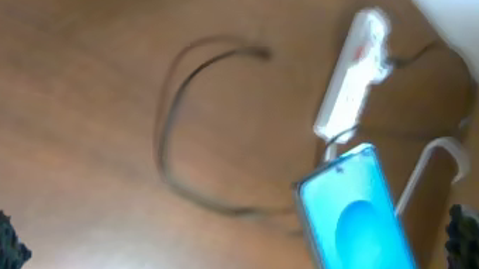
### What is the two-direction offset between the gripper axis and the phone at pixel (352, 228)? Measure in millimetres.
right: 68, down: 123

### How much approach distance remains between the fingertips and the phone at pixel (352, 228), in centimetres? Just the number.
12.7

